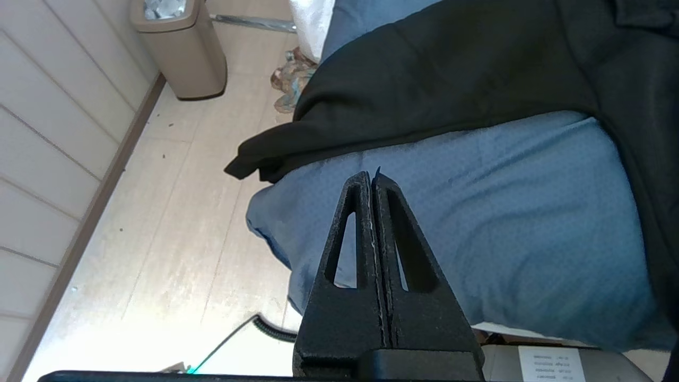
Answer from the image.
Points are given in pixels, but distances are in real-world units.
The distance of the spot at pixel (504,180) from the spot at pixel (586,59) is about 0.179 metres.
The distance separating the spot at pixel (382,34) and the spot at pixel (455,145) is roughly 0.172 metres.
Taking depth into account, the spot at pixel (169,339) and the spot at pixel (59,96) are 0.648 metres apart.
The photo places the spot at pixel (401,97) at a depth of 0.386 metres.
When the spot at pixel (169,339) and the spot at pixel (59,96) are compared by distance to the camera, the closer is the spot at pixel (59,96).
